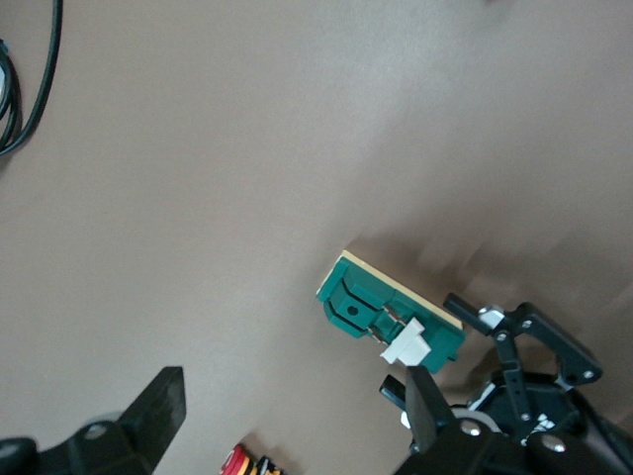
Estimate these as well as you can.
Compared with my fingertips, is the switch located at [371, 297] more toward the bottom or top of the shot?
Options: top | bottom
top
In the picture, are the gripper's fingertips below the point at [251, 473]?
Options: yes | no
no
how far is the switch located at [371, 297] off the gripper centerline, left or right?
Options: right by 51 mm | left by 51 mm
right by 51 mm
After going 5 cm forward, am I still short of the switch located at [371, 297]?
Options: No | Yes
Yes
